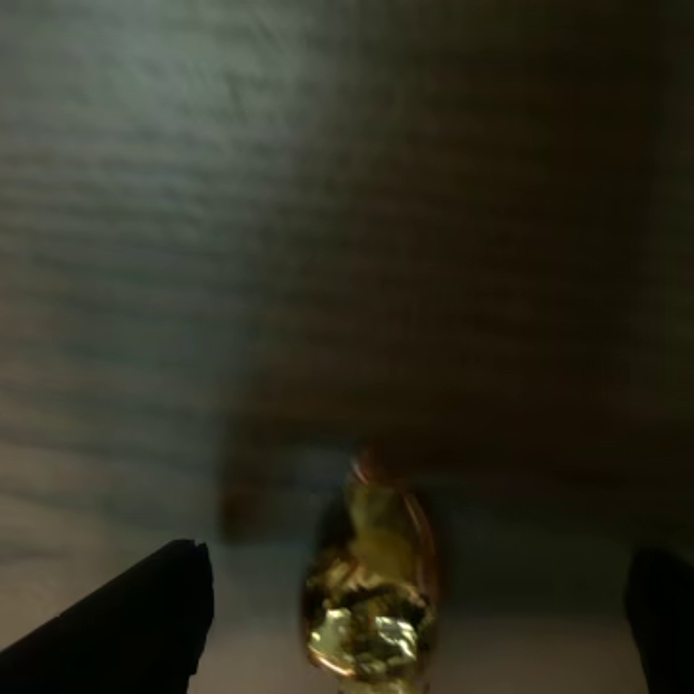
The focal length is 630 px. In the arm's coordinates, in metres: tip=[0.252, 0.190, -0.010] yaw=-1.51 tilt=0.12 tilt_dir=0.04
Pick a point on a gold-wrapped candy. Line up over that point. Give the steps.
Gold-wrapped candy: at (373, 577)
Spot straight below the gripper: (428, 546)
Offset right in the image: about -0.008 m
Offset up in the image: about 0.000 m
Image right, in the arm's axes = (cos(yaw), sin(yaw)) = (cos(-1.51), sin(-1.51)) = (0.061, -0.998)
Image up, in the arm's axes = (-sin(yaw), cos(yaw)) = (0.998, 0.061)
Move = offset right * image right + offset up * image up = -0.008 * (0.061, -0.998) + 0.000 * (0.998, 0.061) = (0.000, 0.008) m
New position = tip + move = (0.252, 0.190) + (0.000, 0.008) = (0.252, 0.198) m
Distance to move = sqrt(0.000^2 + 0.008^2) = 0.008 m
Lined up to begin with (within 0.02 m)? 0.008 < 0.02, so yes
